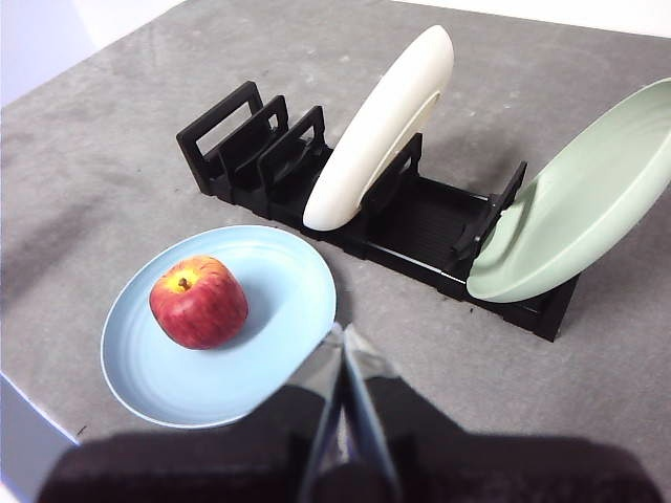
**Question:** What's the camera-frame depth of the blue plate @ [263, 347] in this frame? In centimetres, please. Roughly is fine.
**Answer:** 40cm

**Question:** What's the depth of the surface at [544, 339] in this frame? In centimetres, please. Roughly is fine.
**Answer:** 38cm

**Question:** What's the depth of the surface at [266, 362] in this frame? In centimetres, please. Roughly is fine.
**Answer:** 39cm

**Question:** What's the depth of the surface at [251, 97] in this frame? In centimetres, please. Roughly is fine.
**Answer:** 55cm

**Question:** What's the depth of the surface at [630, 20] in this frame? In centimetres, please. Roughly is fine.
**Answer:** 65cm

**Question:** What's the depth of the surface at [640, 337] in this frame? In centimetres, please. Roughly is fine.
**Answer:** 37cm

